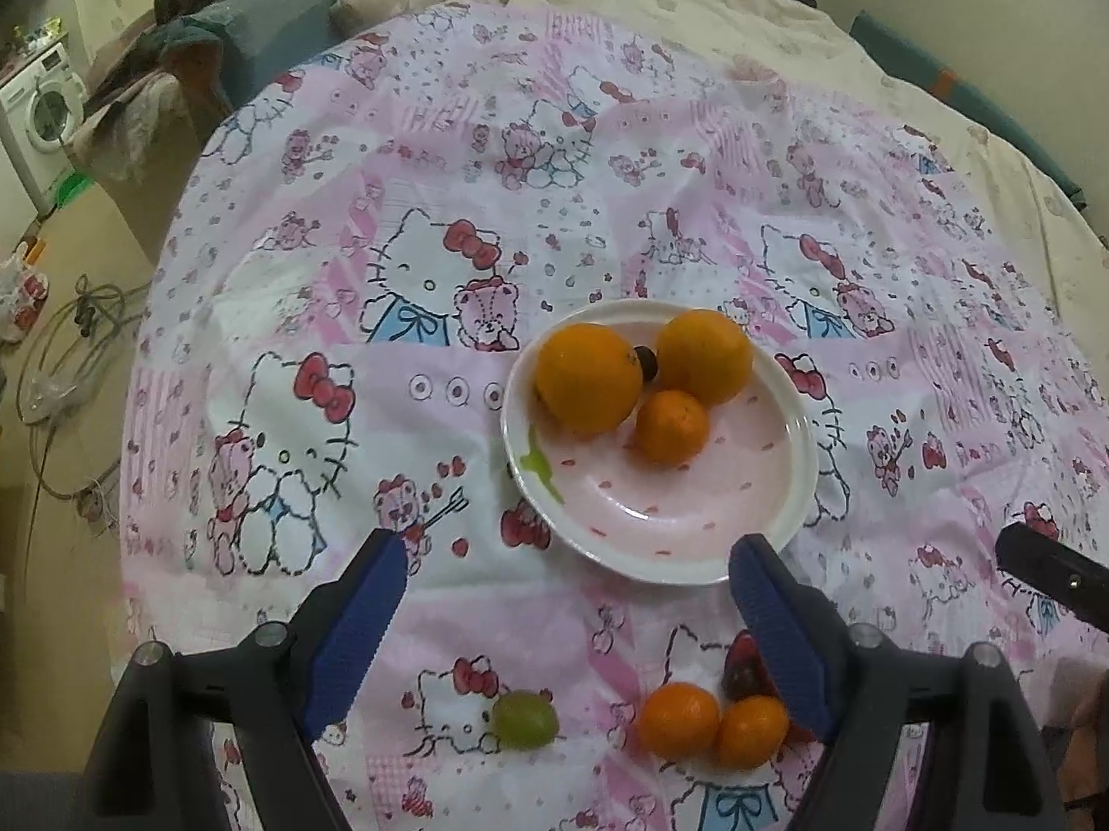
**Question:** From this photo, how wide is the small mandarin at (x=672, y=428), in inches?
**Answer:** around 1.7 inches

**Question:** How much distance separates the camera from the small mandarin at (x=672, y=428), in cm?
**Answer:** around 26.9 centimeters

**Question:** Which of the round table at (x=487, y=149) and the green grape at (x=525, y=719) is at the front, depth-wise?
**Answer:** the green grape

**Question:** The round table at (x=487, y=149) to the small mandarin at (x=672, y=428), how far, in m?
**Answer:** around 0.297 meters

